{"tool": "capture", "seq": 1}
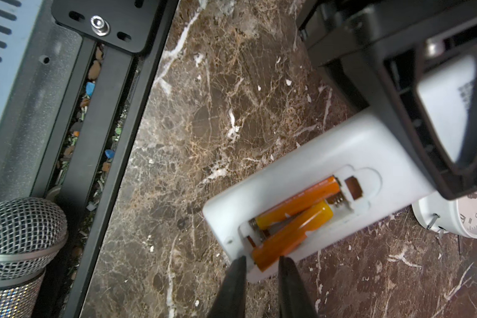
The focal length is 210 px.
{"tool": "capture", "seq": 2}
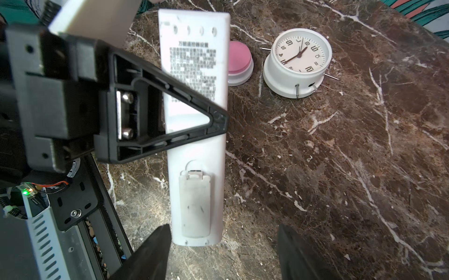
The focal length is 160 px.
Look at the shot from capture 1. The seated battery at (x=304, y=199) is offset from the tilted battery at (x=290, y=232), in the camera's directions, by 0.2 inches to the right, 0.6 inches up and 0.0 inches back.
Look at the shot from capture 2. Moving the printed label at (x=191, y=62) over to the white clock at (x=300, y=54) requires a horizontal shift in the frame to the right.
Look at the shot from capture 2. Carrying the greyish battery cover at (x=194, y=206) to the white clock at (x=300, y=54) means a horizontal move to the right in the frame.
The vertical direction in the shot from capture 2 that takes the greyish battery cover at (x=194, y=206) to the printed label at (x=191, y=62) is up.
